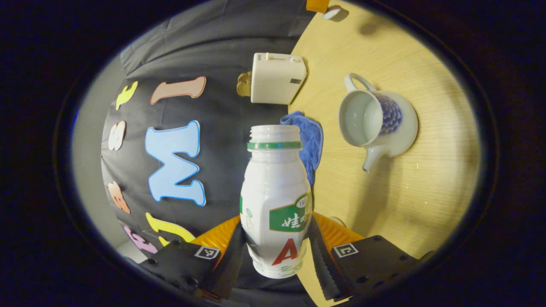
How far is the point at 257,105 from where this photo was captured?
1.773 feet

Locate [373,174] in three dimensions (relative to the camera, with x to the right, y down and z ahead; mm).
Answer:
(149, 31, 163)

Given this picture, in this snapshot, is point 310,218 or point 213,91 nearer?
point 310,218

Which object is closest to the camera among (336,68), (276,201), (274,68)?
(276,201)

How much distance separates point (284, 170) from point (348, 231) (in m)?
0.080

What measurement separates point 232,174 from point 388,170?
0.492 meters

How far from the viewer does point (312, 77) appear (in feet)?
1.109

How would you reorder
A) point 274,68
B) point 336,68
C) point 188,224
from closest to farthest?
1. point 336,68
2. point 274,68
3. point 188,224

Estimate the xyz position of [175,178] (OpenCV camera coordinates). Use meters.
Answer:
(-0.415, 0.107, 0.463)

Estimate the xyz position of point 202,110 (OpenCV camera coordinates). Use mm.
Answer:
(-308, -225, 504)

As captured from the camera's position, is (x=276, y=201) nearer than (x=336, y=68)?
Yes

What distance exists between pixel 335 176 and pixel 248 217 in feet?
0.754

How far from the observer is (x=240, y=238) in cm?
9.2

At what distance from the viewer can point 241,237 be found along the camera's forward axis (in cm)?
9.5

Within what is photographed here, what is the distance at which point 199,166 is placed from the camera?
48.7 centimetres

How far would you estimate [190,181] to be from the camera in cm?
47.5

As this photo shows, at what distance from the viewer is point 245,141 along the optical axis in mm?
520

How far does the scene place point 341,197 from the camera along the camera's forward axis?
0.793 ft

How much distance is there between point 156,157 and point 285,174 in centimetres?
65.7

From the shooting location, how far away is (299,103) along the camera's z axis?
0.453 metres

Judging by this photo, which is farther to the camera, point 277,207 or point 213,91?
point 213,91

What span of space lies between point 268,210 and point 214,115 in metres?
0.547

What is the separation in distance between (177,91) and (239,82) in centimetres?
38.5
